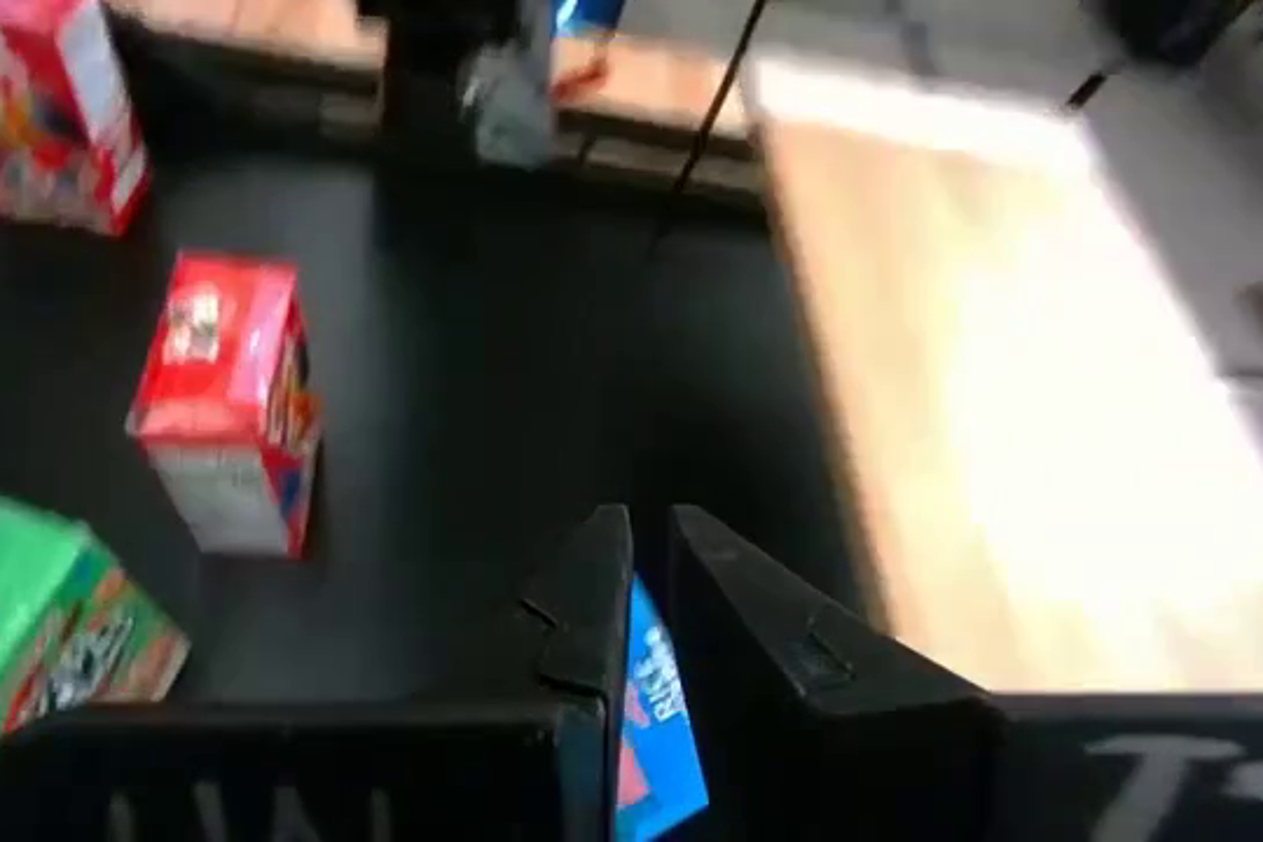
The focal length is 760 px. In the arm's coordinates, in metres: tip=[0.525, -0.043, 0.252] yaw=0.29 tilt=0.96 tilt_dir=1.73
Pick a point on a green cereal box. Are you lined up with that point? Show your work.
Green cereal box: at (5, 630)
Where the gripper would land if it went straight down: (501, 786)
Offset right in the picture ≈ -0.140 m
Offset up in the picture ≈ 0.014 m
Picture right, in the arm's axes = (cos(yaw), sin(yaw)) = (cos(0.29), sin(0.29)) = (0.958, 0.286)
Picture up, in the arm's axes = (-sin(yaw), cos(yaw)) = (-0.286, 0.958)
Move = offset right × picture right + offset up × picture up = -0.140 × (0.958, 0.286) + 0.014 × (-0.286, 0.958) = (-0.138, -0.027) m
Target = tip + move = (0.525, -0.043) + (-0.138, -0.027) = (0.387, -0.070) m
Distance to move = √((-0.138)² + (-0.027)²) = 0.141 m
Lined up (within 0.02 m)? 0.141 ≥ 0.02, so no
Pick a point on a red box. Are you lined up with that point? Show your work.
Red box: at (225, 417)
Where the gripper would land if it went straight down: (501, 786)
Offset right in the picture ≈ -0.103 m
Offset up in the picture ≈ 0.081 m
Picture right, in the arm's axes = (cos(yaw), sin(yaw)) = (cos(0.29), sin(0.29)) = (0.958, 0.286)
Picture up, in the arm's axes = (-sin(yaw), cos(yaw)) = (-0.286, 0.958)
Move = offset right × picture right + offset up × picture up = -0.103 × (0.958, 0.286) + 0.081 × (-0.286, 0.958) = (-0.122, 0.048) m
Target = tip + move = (0.525, -0.043) + (-0.122, 0.048) = (0.403, 0.005) m
Distance to move = √((-0.122)² + 0.048²) = 0.131 m
Lined up (within 0.02 m)? 0.131 ≥ 0.02, so no
